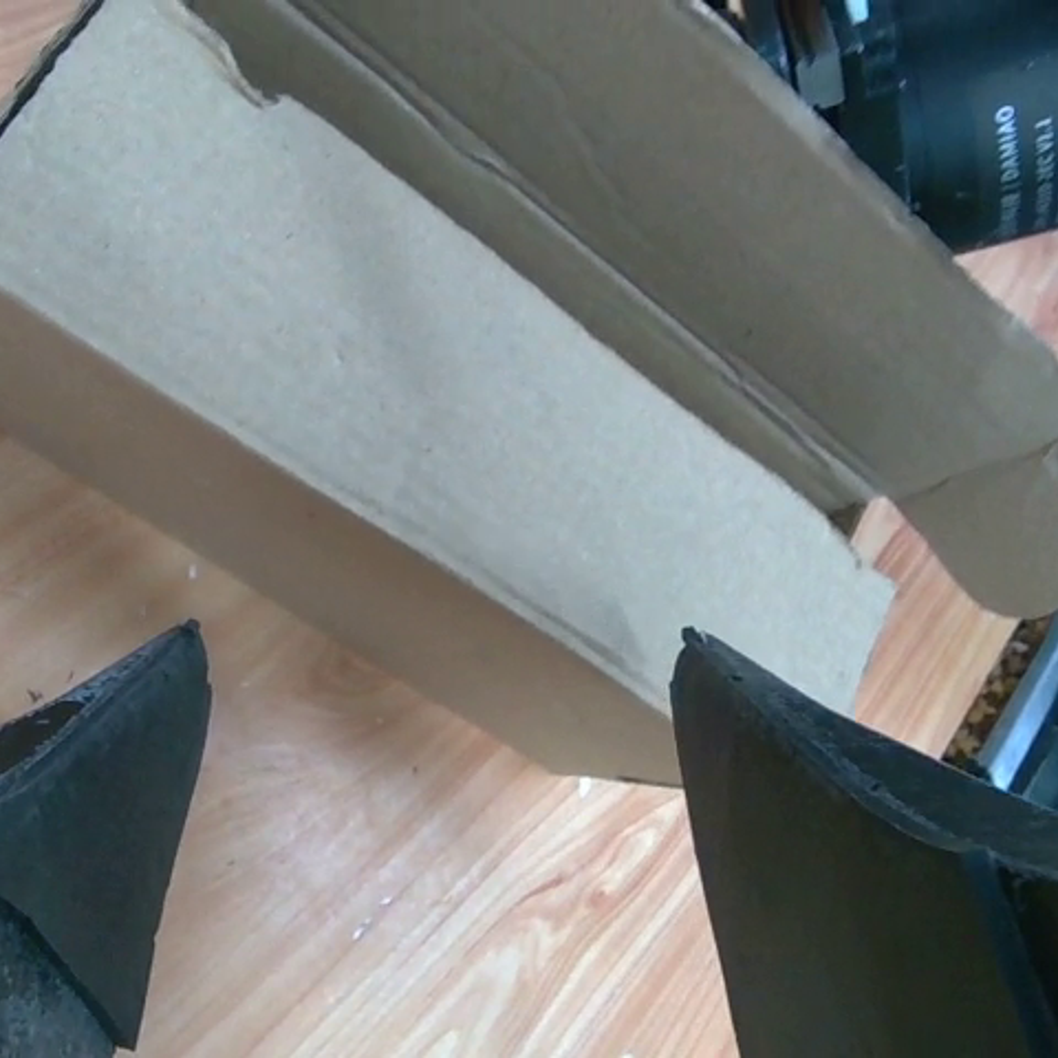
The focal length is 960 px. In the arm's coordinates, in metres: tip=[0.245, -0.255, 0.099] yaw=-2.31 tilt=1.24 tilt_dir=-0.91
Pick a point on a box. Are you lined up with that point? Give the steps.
Box: at (435, 285)
Spot straight below the gripper: (264, 712)
Offset right in the image ≈ -0.009 m (measured in the arm's xy plane; from this camera angle, the point appears right of the landing spot)
Offset up in the image ≈ 0.056 m
Image right, in the arm's axes = (cos(yaw), sin(yaw)) = (cos(-2.31), sin(-2.31)) = (-0.674, -0.739)
Image up, in the arm's axes = (-sin(yaw), cos(yaw)) = (0.739, -0.674)
Move = offset right × image right + offset up × image up = -0.009 × (-0.674, -0.739) + 0.056 × (0.739, -0.674) = (0.047, -0.031) m
Target = tip + move = (0.245, -0.255) + (0.047, -0.031) = (0.292, -0.286) m
Length of the move = √(0.047² + (-0.031)²) = 0.056 m
Lined up (within 0.02 m)? 0.056 ≥ 0.02, so no
